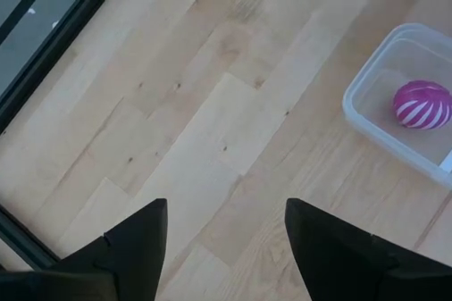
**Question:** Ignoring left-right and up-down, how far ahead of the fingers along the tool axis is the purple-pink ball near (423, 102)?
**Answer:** 18.5 centimetres

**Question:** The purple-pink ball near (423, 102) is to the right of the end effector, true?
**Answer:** Yes

